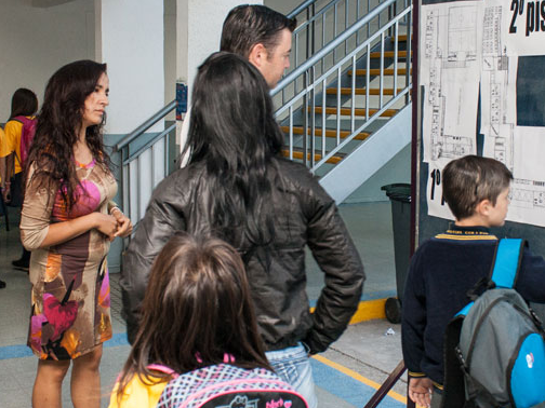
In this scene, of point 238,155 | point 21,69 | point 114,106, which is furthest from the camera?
point 21,69

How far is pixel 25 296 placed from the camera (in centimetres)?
688

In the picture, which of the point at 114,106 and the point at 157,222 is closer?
the point at 157,222

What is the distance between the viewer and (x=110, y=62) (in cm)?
814

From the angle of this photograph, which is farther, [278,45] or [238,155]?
[278,45]

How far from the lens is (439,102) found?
131 inches

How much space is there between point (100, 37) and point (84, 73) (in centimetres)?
524

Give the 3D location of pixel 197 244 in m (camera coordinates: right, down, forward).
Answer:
(-0.16, 0.08, 1.73)

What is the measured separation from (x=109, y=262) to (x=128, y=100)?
1.68m

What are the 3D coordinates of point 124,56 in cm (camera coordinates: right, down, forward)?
(-145, -145, 821)

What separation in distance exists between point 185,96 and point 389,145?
1744 millimetres

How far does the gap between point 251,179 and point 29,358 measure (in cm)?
363

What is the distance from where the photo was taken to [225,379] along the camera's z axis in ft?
5.35

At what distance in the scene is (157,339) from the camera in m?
1.71

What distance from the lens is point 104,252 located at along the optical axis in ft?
11.1

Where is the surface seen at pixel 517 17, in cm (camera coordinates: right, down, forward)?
(87, -66, 290)

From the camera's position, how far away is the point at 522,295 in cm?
257

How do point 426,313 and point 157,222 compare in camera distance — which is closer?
point 157,222

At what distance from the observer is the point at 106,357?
5.19 m

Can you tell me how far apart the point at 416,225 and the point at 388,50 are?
20.2 ft

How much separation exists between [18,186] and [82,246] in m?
4.92

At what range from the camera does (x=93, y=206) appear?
330cm

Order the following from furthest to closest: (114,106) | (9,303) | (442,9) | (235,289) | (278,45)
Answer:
(114,106)
(9,303)
(442,9)
(278,45)
(235,289)
